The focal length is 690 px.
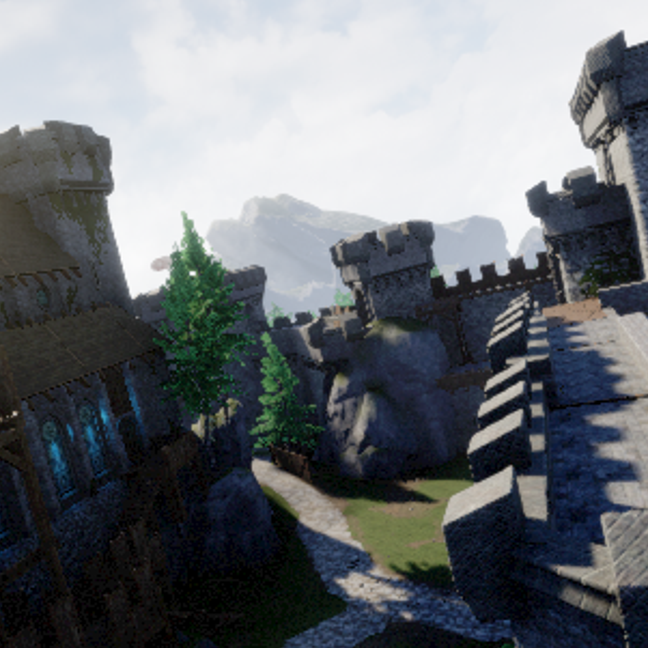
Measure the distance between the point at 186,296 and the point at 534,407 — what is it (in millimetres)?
23728

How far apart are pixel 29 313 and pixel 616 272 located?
3541 cm

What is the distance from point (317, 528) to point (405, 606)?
39.7 ft

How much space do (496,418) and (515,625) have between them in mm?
7000

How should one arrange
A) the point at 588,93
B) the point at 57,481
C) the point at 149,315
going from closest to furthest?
1. the point at 57,481
2. the point at 588,93
3. the point at 149,315

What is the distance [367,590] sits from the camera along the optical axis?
35011 millimetres

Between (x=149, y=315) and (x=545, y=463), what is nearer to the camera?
(x=545, y=463)

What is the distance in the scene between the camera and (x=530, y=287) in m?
57.8

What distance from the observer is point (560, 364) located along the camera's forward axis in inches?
1206

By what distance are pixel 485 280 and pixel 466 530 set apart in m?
48.8

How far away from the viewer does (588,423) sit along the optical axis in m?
22.1

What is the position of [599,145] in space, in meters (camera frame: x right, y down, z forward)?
(18.51, -12.32, 53.99)

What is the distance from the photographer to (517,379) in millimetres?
21798

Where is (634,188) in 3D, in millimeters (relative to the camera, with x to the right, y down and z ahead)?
(16133, -7173, 41922)

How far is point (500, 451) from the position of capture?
53.0ft

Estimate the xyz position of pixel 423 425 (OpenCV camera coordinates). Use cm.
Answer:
(679, 757, 5281)

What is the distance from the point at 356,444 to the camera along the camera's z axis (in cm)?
5355

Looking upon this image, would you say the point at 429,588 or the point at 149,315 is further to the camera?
the point at 149,315

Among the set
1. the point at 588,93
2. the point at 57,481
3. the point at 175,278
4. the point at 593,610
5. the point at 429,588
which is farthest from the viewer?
the point at 588,93

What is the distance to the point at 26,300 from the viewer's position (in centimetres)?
3539

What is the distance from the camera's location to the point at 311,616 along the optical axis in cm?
3276

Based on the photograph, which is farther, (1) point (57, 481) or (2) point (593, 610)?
(1) point (57, 481)

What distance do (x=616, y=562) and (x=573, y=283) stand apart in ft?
135
